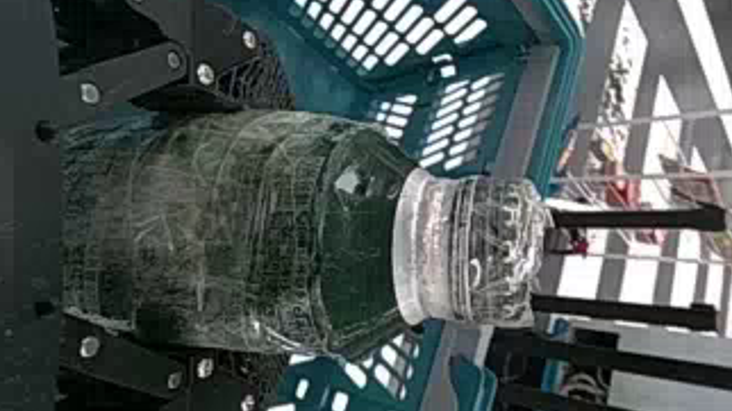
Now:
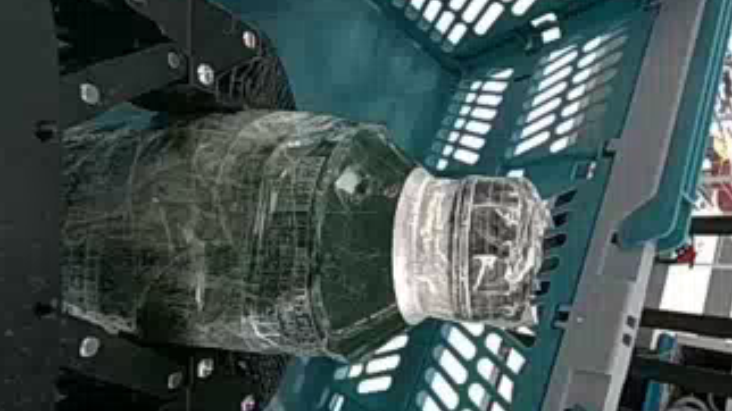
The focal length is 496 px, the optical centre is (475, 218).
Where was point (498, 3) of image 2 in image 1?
[405, 43]
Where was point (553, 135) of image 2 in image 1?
[446, 155]
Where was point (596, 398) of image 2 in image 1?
[472, 347]
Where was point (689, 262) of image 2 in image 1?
[583, 252]
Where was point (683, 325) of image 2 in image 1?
[577, 310]
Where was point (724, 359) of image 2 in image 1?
[611, 339]
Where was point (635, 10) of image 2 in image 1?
[510, 60]
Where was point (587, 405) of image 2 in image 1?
[466, 353]
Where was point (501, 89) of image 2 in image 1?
[407, 113]
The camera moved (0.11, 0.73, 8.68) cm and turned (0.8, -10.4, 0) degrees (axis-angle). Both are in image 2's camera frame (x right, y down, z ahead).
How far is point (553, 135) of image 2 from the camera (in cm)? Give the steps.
Match in image 1: (446, 155)
Lens distortion: small
With the camera's turn undone = (446, 155) rotated by (-0.8, 10.4, 0) degrees = (536, 162)
Parallax in y = 162 − 135 = 27 px
Pixels from centre = 162 − 218 = -56 px
Depth = (focal length × move down − pixels from centre × move ahead) / parallax = (496 × 0.73 − (-56) × 8.68) / 27 = (362.08 − (-486.08)) / 27 = 848.16 / 27 = 31.4 cm
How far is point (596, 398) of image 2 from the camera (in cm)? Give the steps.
Match in image 1: (472, 347)
Lens distortion: small
With the camera's turn undone = (472, 347) rotated by (-0.8, 10.4, 0) degrees = (563, 357)
Parallax in y = 357 − 398 = -41 px
Pixels from centre = 357 − 218 = 139 px
Depth = (focal length × move down − pixels from centre × move ahead) / parallax = (496 × 0.73 − 139 × 8.68) / (-41) = (362.08 − 1206.52) / (-41) = -844.44 / (-41) = 20.6 cm
